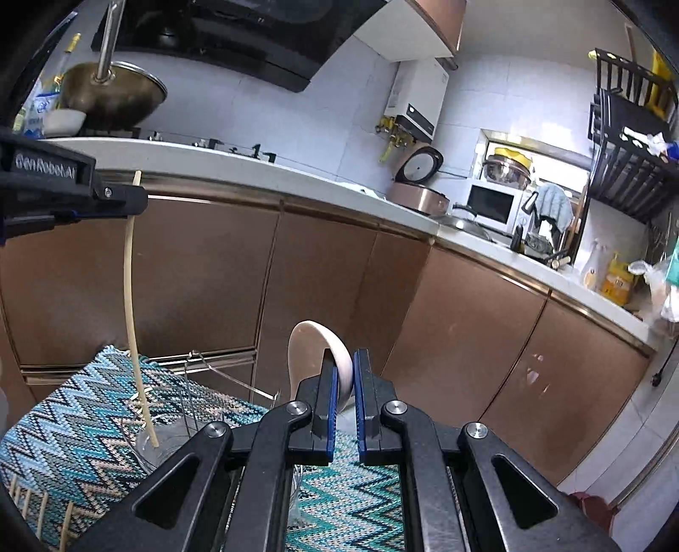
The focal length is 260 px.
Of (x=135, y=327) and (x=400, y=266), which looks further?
(x=400, y=266)

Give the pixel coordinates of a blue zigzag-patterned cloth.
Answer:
[64, 425]

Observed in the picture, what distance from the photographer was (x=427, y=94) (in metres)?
1.11

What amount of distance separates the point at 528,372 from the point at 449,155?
1.26m

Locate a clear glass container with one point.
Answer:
(164, 450)

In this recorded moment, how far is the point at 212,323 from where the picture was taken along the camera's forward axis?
0.46 metres

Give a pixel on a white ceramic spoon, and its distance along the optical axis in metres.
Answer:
[310,353], 0.144 metres

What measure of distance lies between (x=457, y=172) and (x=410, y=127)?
38.3 cm

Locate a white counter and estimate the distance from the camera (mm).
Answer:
(255, 168), 379 mm

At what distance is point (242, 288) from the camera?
472 millimetres

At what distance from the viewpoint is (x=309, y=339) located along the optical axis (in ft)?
0.47

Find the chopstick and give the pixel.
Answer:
(130, 276)

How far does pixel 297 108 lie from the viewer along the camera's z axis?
0.88 meters

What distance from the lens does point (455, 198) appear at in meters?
1.33

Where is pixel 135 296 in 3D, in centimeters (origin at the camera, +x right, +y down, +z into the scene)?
(-34.5, 1.3, 32.7)

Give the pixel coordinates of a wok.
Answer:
(115, 94)

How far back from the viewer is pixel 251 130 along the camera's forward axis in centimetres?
81.0

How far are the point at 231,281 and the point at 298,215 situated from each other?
0.18 m

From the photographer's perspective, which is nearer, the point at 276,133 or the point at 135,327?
the point at 135,327

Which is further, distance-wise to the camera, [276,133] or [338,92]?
[338,92]

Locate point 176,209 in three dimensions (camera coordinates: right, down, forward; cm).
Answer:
(-26.0, -12.2, 32.6)

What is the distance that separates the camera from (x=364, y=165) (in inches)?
49.11

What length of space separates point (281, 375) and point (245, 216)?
0.42 metres
